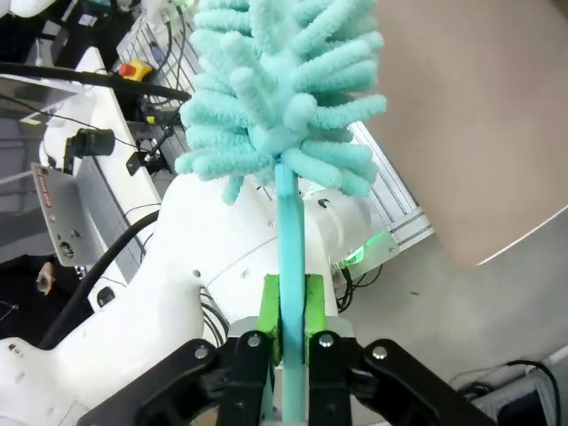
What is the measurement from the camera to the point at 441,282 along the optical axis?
1.238 meters

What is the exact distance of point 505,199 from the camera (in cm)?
39.4

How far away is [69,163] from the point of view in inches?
36.96

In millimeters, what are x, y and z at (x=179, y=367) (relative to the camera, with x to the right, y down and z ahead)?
(-32, 46, 89)

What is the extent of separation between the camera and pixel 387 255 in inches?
24.27

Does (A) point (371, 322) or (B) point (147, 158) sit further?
(A) point (371, 322)

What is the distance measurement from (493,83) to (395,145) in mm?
189

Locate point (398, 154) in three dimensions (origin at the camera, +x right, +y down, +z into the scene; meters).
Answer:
(0.177, -0.098, 0.462)

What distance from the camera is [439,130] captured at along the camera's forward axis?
1.402 ft

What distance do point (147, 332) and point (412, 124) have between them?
0.447m

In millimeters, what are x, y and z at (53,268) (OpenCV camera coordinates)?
(-1065, 229, 1203)

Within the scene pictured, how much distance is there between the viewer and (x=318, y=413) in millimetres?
73

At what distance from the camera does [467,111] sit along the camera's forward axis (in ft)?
1.320

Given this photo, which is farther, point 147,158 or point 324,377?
point 147,158

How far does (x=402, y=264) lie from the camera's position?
130.8 centimetres

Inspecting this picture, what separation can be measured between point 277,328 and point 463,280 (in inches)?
52.77

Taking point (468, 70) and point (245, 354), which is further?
point (468, 70)

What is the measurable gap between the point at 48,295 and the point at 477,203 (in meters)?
1.615

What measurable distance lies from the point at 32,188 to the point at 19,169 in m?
0.319

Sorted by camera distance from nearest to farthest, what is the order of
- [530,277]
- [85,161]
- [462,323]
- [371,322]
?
1. [85,161]
2. [530,277]
3. [462,323]
4. [371,322]

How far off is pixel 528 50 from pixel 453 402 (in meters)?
0.520

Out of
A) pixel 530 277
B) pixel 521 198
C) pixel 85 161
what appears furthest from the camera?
pixel 530 277

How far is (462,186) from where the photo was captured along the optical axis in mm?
424
